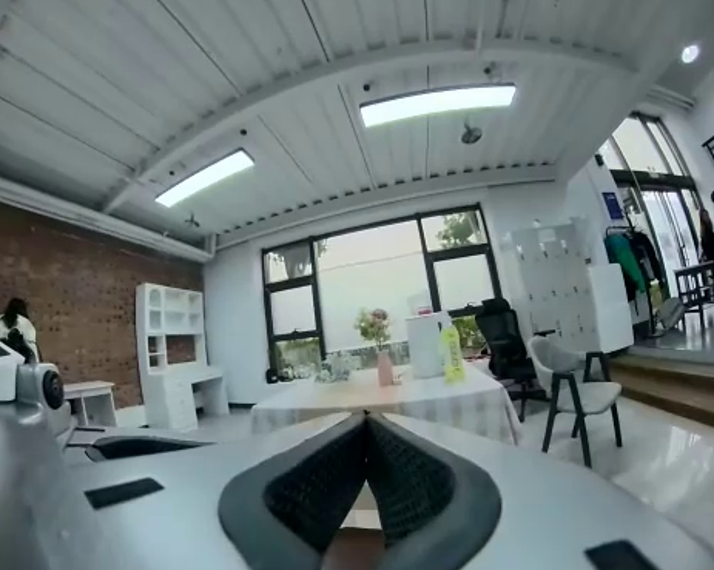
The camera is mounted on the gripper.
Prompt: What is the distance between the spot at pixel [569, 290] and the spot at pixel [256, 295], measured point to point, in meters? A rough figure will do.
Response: 4.16

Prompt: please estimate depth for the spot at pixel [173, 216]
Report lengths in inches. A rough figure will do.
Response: 112

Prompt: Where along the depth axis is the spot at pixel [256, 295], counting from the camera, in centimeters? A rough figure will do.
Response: 344

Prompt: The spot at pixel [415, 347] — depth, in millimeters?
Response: 900

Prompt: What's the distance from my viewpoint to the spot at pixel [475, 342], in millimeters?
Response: 2671

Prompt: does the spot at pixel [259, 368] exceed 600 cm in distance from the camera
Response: No.

